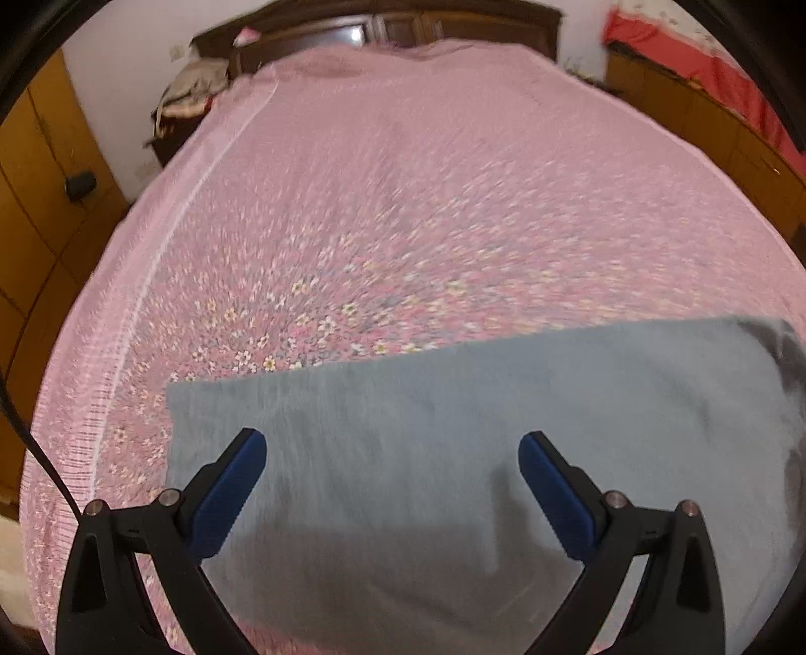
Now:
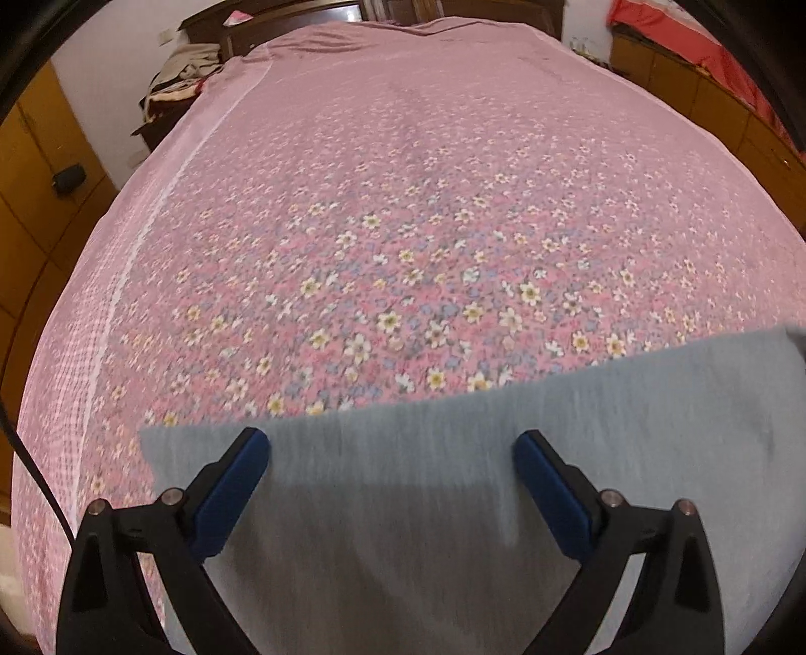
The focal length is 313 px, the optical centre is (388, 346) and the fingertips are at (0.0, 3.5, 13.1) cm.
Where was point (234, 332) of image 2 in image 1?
[242, 320]
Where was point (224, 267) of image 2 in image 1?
[235, 272]
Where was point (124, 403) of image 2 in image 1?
[149, 374]
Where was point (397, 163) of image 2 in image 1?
[373, 192]
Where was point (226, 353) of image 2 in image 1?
[235, 334]
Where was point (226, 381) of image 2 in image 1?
[235, 352]
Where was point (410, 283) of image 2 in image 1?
[368, 283]
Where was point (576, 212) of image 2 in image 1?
[513, 227]
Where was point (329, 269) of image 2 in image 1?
[313, 274]
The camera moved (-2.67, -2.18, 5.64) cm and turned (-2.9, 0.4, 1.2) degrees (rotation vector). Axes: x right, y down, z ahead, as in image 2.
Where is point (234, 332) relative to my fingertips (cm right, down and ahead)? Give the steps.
Same point in image 1: (242, 320)
Lens distortion: too large to triangulate
Depth ~ 15.4 cm
Right of the camera ~ -8.3 cm
Down from the camera ~ -0.7 cm
Offset = (right, down, depth) - fingertips = (-8.3, -0.7, 15.4) - (0.0, 3.5, 13.1) = (-8.3, -4.2, 2.3) cm
Between the fingers? no
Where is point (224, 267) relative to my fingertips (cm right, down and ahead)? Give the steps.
Same point in image 1: (235, 272)
Lens distortion: too large to triangulate
Depth ~ 18.2 cm
Right of the camera ~ -10.9 cm
Down from the camera ~ -5.3 cm
Offset = (right, down, depth) - fingertips = (-10.9, -5.3, 18.2) - (0.0, 3.5, 13.1) = (-10.9, -8.8, 5.1) cm
Between the fingers? no
